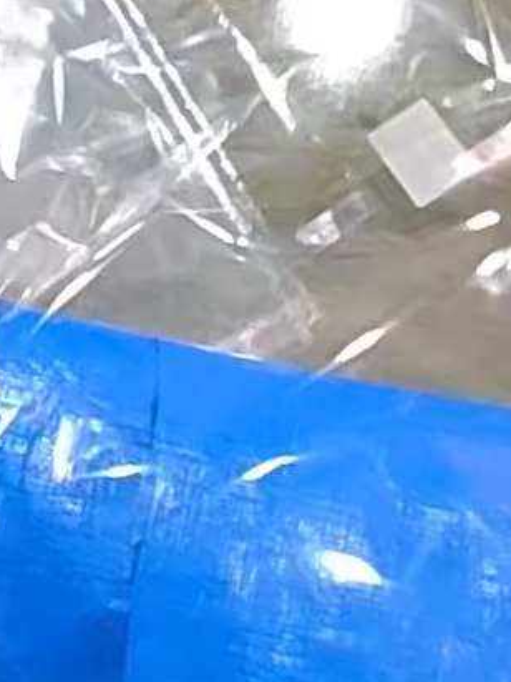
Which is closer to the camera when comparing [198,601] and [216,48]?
[198,601]

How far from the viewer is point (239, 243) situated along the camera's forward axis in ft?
1.551

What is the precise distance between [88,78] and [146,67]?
0.027 metres

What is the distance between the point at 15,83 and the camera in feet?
1.586

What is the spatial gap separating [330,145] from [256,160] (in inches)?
1.31

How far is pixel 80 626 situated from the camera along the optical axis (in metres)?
0.331

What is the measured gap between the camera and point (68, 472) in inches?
13.82

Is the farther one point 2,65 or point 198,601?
point 2,65

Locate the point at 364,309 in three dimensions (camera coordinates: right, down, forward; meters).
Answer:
(0.044, -0.013, 0.466)

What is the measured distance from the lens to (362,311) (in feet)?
1.529

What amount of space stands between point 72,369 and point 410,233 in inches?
6.76

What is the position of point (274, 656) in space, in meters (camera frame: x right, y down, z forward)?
(0.005, 0.092, 0.343)

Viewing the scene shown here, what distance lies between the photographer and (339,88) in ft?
1.622

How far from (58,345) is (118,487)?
0.053 meters

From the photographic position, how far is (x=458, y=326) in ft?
1.531

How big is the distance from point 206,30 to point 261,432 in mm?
211

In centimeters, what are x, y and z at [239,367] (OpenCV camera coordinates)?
(-0.6, 0.9, 39.1)

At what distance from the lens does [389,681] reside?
0.349 m

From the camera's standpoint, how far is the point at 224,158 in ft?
1.580

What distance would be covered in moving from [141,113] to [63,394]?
0.552ft
